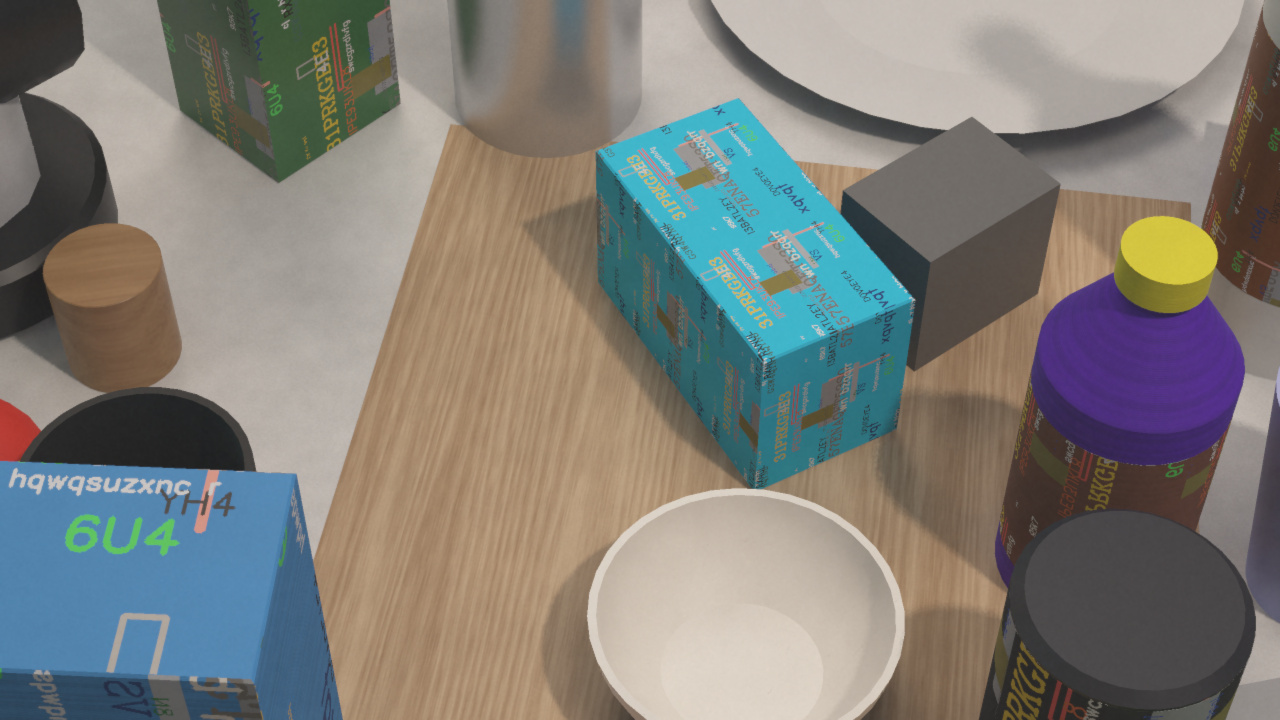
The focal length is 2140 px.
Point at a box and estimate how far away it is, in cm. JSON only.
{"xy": [751, 292], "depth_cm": 77.6}
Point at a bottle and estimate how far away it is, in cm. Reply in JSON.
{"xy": [1126, 392], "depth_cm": 68.1}
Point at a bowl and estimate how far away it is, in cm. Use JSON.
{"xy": [745, 612], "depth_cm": 76.9}
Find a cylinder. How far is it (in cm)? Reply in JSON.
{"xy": [113, 307], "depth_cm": 80.7}
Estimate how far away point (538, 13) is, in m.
0.873
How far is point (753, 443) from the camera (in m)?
0.791
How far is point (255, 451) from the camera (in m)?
0.823
